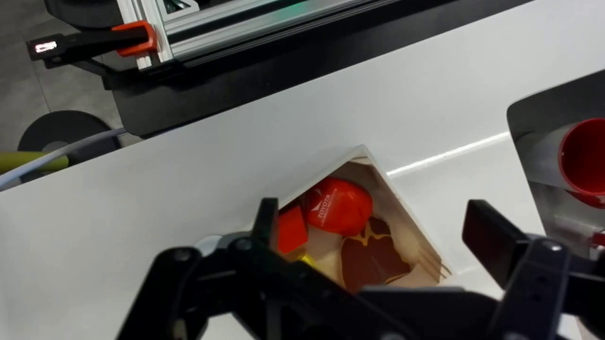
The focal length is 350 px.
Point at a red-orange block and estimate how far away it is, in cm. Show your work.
Pixel: (292, 230)
Edges: (292, 205), (292, 250)
Size in pixels = 250 − 205 = 45 px
True size ≈ 3.9 cm
Depth = focal length × true size / size in pixels = 350 × 3.9 / 45 = 30.3 cm
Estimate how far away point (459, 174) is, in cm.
33.7
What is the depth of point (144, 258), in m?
0.346
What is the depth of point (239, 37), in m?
0.343
